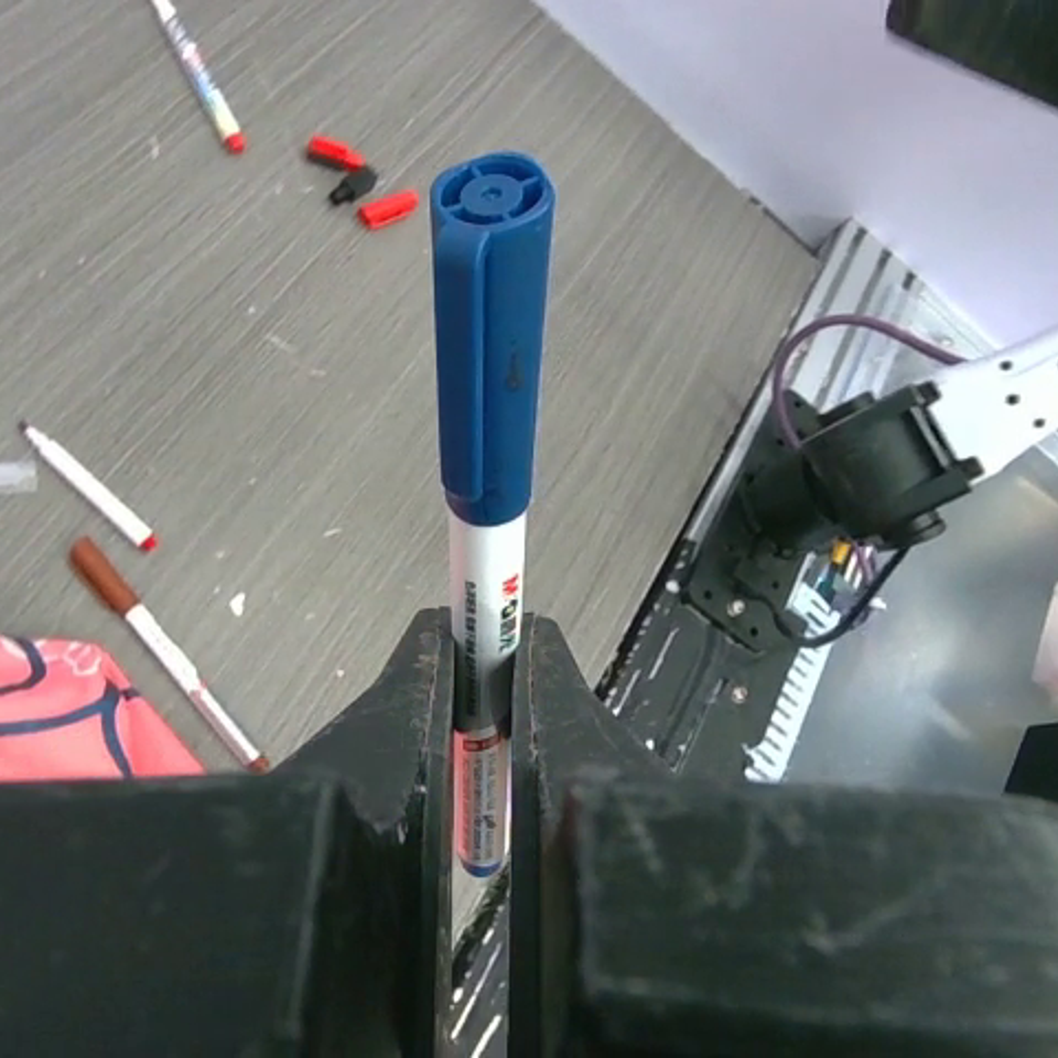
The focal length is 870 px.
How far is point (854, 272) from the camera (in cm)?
72.3
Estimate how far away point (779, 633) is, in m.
0.570
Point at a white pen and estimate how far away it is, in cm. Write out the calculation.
Position in the image: (84, 483)
Edge pixels: (20, 422), (154, 547)
Size in pixels = √((154 - 20)² + (547 - 422)²) = 183 px
Real size ≈ 9.0 cm
Depth = focal length × real size / size in pixels = 870 × 9.0 / 183 = 42.8 cm
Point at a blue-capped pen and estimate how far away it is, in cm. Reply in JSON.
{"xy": [492, 203], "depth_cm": 8.2}
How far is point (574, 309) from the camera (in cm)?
58.8
